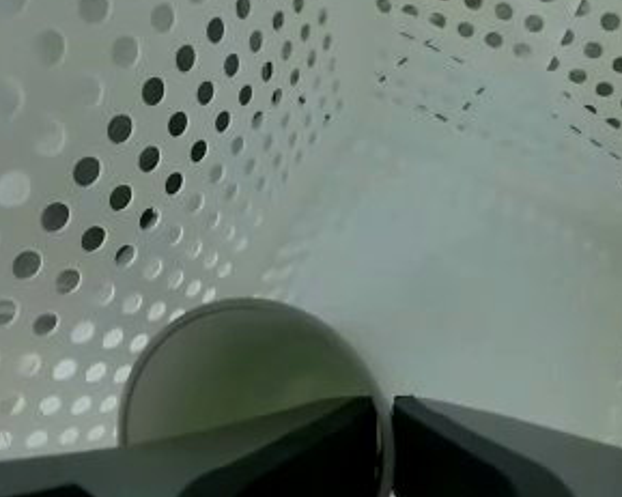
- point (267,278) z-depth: 0.205 m.
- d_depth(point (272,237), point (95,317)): 0.086 m.
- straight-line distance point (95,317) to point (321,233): 0.131 m.
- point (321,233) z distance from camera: 0.207 m.
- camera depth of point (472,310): 0.169 m.
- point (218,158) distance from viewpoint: 0.141 m.
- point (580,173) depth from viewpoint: 0.146 m.
